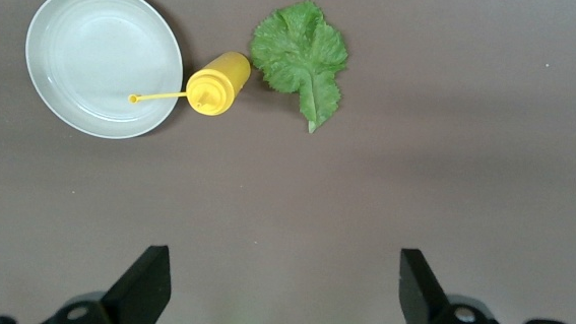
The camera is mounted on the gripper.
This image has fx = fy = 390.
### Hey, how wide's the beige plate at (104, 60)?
19.9 cm.

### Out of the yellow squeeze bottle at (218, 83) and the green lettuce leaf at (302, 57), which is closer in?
The yellow squeeze bottle.

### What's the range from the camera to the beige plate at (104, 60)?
51.5 cm.

